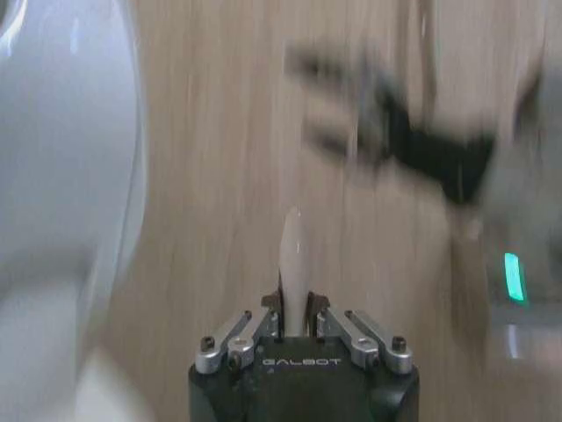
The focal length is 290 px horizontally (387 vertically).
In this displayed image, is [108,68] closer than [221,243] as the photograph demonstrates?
Yes

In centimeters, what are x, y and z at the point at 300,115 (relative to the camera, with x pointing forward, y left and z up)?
(49.9, -2.7, 13.3)

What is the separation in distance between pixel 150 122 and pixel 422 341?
0.57 m

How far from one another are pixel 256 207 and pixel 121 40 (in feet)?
1.04

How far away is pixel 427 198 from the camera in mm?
465

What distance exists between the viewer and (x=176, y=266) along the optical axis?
0.53m

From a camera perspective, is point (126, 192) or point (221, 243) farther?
point (221, 243)

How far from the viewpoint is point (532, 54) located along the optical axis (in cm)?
43.7

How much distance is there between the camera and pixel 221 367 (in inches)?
4.91

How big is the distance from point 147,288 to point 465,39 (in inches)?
25.50

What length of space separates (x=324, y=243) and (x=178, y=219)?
0.28 meters

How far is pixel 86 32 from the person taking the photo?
7.36 inches

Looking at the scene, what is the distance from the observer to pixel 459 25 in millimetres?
458

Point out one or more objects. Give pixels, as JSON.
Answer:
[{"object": "stick", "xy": [291, 255]}]

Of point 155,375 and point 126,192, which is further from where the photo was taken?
point 155,375

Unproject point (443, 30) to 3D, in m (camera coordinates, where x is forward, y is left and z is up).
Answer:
(0.462, -0.261, 0.230)

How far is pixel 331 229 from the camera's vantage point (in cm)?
48.2

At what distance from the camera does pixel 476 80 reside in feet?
1.48
